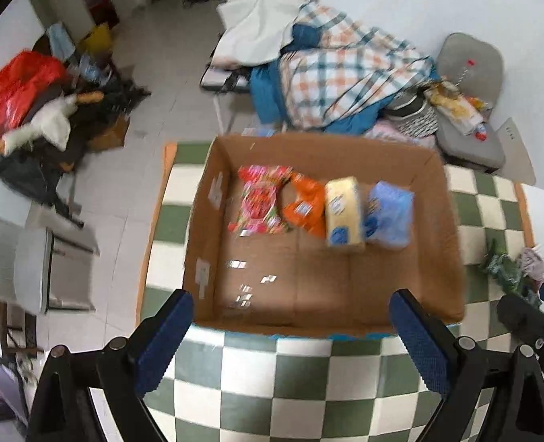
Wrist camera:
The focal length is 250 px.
I'm checking: the yellow tissue pack located at (343,211) further than 50 cm from the camera? Return JSON.
Answer:
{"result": false}
Does the gap between the lens and the orange bag located at (307,207) exceed 60 cm? Return JSON.
Answer:
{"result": false}
Estimate depth: the red-pink snack bag located at (260,203). Give it in cm. Return JSON.
Answer:
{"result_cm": 36.7}
Depth check: is the blue tissue pack located at (390,213) in front of point (161,73) from the camera's point of view? Return JSON.
Answer:
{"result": true}
Depth comparison between the plaid quilt located at (349,66) and the open cardboard box located at (445,267): which is farther? Return JSON.
Answer:
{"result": "plaid quilt"}
Measure how much further back the grey chair located at (469,79) is relative to point (185,164). Give it in cm. Return JSON.
Answer:
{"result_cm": 27.3}
Which one's further back, point (430,31) or point (172,314)? Return JSON.
Answer:
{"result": "point (430,31)"}
